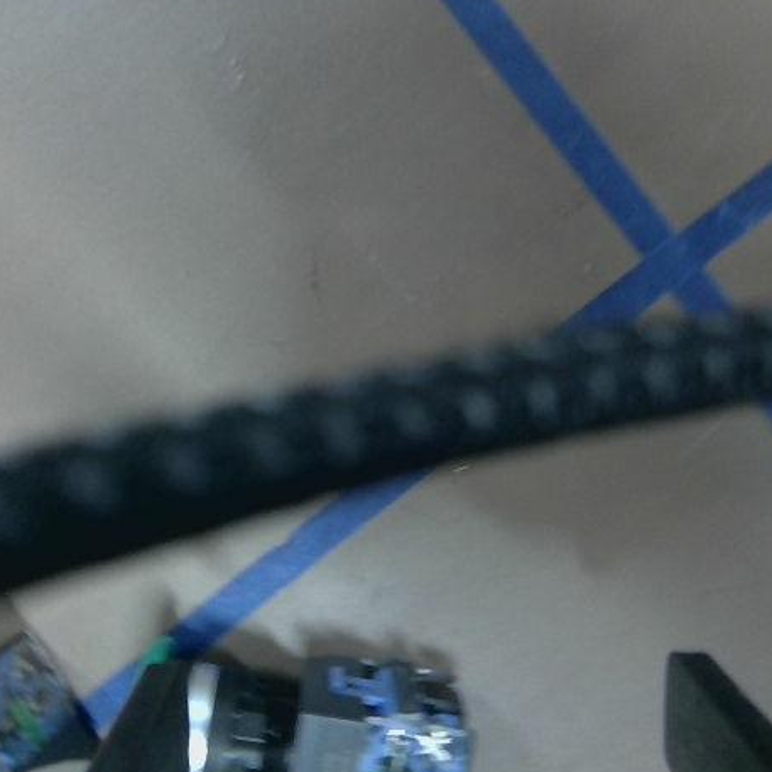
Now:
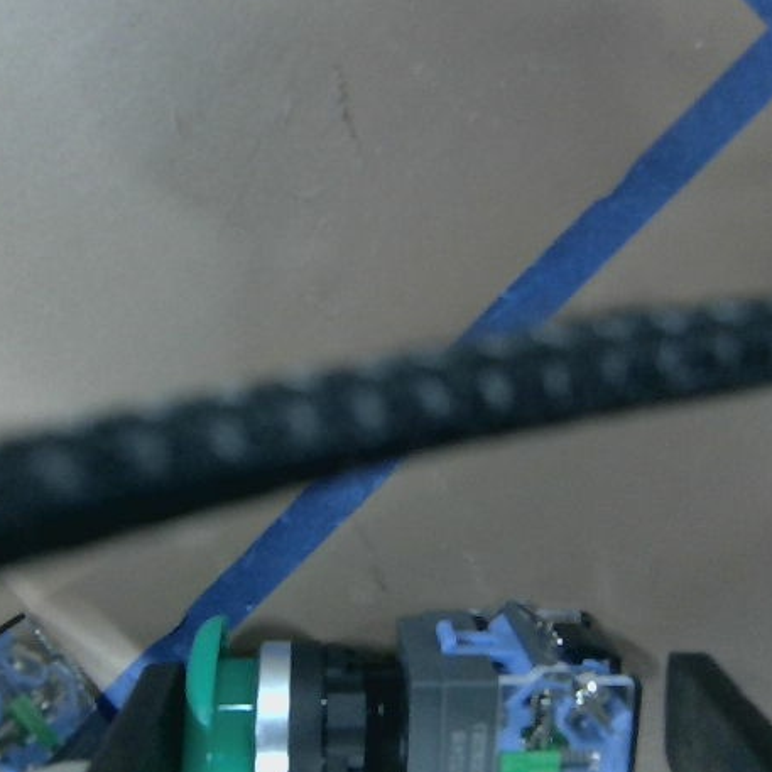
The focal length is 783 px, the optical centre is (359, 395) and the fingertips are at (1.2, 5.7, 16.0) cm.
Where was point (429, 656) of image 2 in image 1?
[319, 691]
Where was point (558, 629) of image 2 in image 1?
[425, 685]
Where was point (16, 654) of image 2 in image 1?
[17, 666]
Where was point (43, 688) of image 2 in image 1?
[35, 694]
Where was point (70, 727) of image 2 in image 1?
[53, 727]
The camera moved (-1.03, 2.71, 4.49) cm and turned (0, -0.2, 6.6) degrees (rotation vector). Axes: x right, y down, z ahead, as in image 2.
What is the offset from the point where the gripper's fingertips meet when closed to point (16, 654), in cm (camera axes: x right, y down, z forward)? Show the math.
Match in image 1: (17, 666)
Lens distortion: small
With the camera's turn undone = (17, 666) rotated by (0, 0.2, -6.6) degrees = (54, 703)
Shift in y = 703 - 654 = 49 px
Pixels from centre = 703 - 395 = 308 px
Depth = (focal length * move down - pixels from centre * move ahead) / shift = (783 * 2.71 - 308 * 4.49) / 49 = (2121.93 - 1382.92) / 49 = 739.01 / 49 = 15.1 cm
Right of the camera = (x - centre x) * depth / focal length = (16 - 359) * 15.1 / 783 = -6.6 cm
Down from the camera = (y - centre y) * depth / focal length = (654 - 395) * 15.1 / 783 = 5.0 cm
Offset = (right, down, depth) - fingertips = (-6.6, 5.0, 15.1) - (1.2, 5.7, 16.0) = (-7.8, -0.7, -0.9) cm
Would the fingertips close on that exact spot? no
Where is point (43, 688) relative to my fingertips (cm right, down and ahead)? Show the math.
Match in image 1: (35, 694)
Lens distortion: small
With the camera's turn undone = (35, 694) rotated by (0, 0.2, -6.6) degrees = (75, 729)
Shift in y = 729 - 688 = 41 px
Pixels from centre = 729 - 395 = 334 px
Depth = (focal length * move down - pixels from centre * move ahead) / shift = (783 * 2.71 - 334 * 4.49) / 41 = (2121.93 - 1499.66) / 41 = 622.27 / 41 = 15.2 cm
Right of the camera = (x - centre x) * depth / focal length = (43 - 359) * 15.2 / 783 = -6.1 cm
Down from the camera = (y - centre y) * depth / focal length = (688 - 395) * 15.2 / 783 = 5.7 cm
Offset = (right, down, depth) - fingertips = (-6.1, 5.7, 15.2) - (1.2, 5.7, 16.0) = (-7.3, 0.0, -0.8) cm
Would the fingertips close on that exact spot? no
